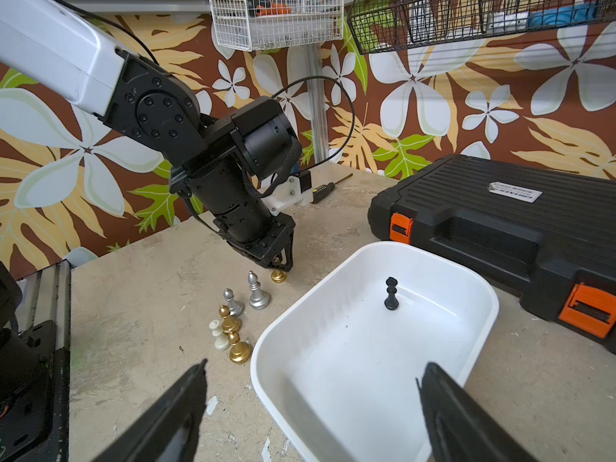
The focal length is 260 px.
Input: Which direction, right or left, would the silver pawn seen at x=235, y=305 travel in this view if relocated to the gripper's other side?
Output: right
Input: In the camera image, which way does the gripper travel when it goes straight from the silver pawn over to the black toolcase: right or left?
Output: right
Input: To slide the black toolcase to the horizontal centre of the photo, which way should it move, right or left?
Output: left
